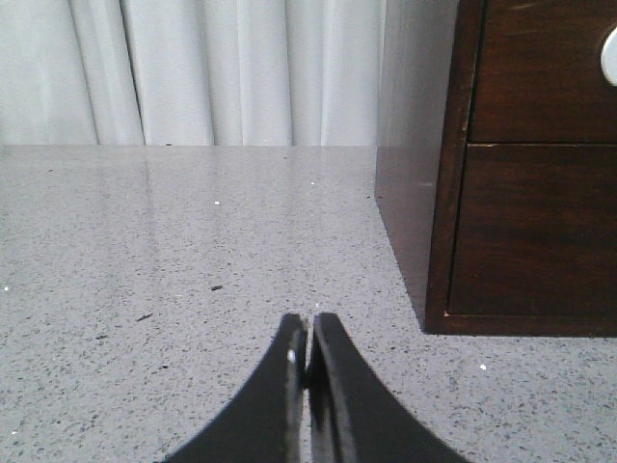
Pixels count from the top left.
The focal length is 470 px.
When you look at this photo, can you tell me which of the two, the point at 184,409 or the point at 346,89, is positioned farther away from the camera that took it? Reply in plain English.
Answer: Seen from the camera, of the point at 184,409 and the point at 346,89 the further one is the point at 346,89.
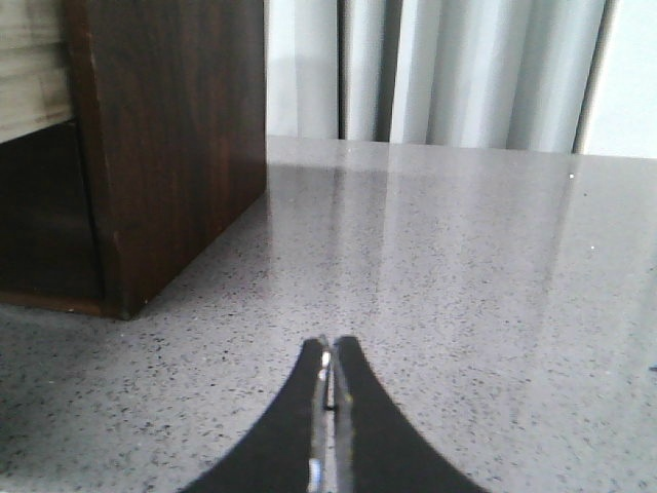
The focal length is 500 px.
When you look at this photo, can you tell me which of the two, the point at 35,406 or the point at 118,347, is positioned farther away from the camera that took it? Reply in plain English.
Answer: Seen from the camera, of the point at 35,406 and the point at 118,347 the further one is the point at 118,347.
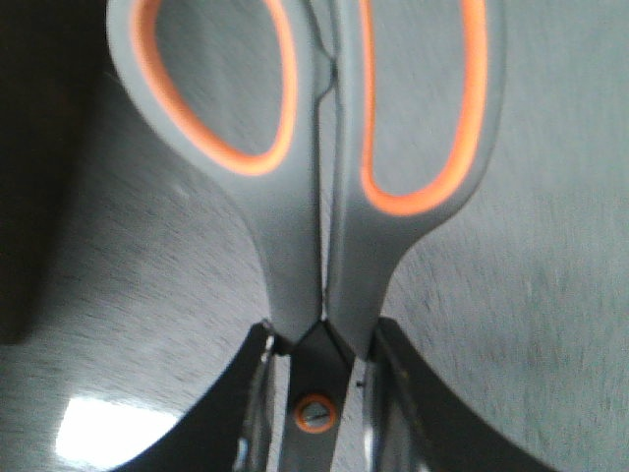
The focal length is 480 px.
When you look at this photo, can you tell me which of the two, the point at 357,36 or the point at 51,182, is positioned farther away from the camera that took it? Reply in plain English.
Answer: Seen from the camera, of the point at 357,36 and the point at 51,182 the further one is the point at 51,182.
